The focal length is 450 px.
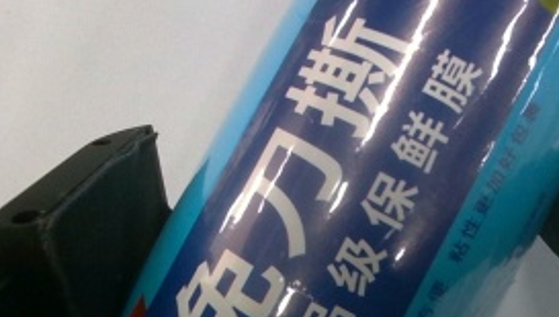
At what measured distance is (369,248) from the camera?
5.9 cm

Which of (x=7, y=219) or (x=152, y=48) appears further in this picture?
(x=152, y=48)

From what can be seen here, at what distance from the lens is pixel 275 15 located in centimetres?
12.8

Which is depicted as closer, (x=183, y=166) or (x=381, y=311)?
(x=381, y=311)

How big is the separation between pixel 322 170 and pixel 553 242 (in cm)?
6.8

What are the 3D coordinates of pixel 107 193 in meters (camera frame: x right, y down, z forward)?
(-0.029, 0.006, 0.080)

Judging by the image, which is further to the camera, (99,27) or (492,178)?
(99,27)

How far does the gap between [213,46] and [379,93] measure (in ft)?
0.231

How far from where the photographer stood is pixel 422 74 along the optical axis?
0.063m

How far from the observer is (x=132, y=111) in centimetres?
13.0

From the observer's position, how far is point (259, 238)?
2.45 inches

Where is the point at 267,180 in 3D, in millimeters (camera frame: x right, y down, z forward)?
(-2, 3, 64)

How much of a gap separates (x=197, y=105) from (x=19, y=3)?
0.200 ft

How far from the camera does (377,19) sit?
70mm

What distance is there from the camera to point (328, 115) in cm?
7.2

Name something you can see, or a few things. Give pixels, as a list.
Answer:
- roll [347,201]

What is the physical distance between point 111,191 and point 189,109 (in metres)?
0.050

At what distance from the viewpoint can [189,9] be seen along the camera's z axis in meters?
0.131
